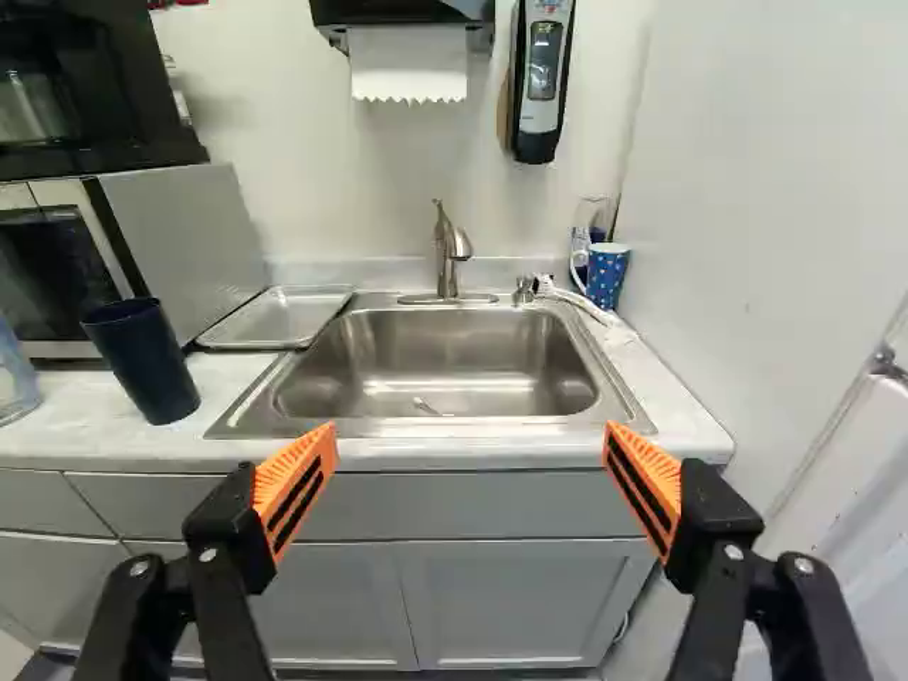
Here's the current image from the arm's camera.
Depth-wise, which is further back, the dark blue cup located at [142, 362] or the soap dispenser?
the soap dispenser
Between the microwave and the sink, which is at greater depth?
The farther one is the sink.
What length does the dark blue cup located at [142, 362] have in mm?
177 mm or so.
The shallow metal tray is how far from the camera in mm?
749 mm or so.
